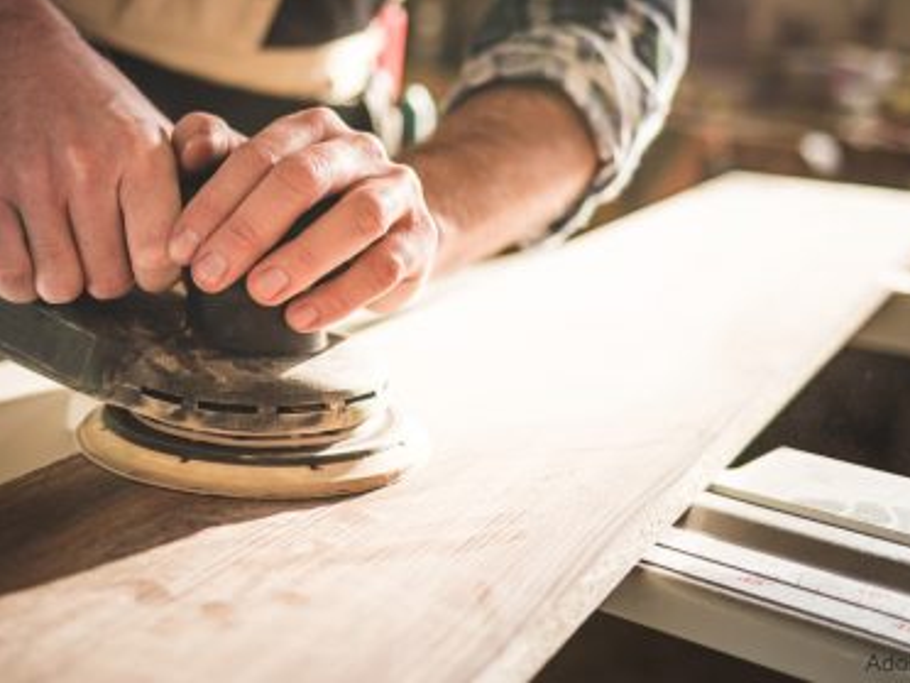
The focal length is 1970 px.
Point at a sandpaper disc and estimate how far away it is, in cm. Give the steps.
Position in the image: (253, 459)
Endpoints: (84, 451), (419, 461)
Size in pixels = sqrt((419 - 84)^2 + (461 - 451)^2) = 335 px
Actual size ≈ 15.0 cm
Depth = focal length * actual size / size in pixels = 1970 * 15.0 / 335 = 88.2 cm
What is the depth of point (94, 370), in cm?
89.5
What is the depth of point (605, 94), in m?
1.252
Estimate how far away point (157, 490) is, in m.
0.870
